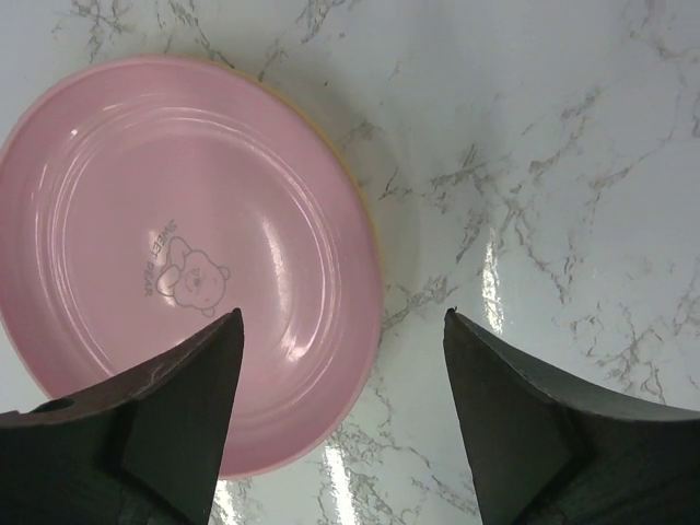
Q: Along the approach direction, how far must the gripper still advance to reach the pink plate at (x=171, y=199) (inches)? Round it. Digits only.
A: 3
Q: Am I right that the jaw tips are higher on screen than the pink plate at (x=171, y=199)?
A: no
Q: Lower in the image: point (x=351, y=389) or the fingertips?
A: point (x=351, y=389)
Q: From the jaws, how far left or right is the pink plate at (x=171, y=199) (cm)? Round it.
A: 9 to the left
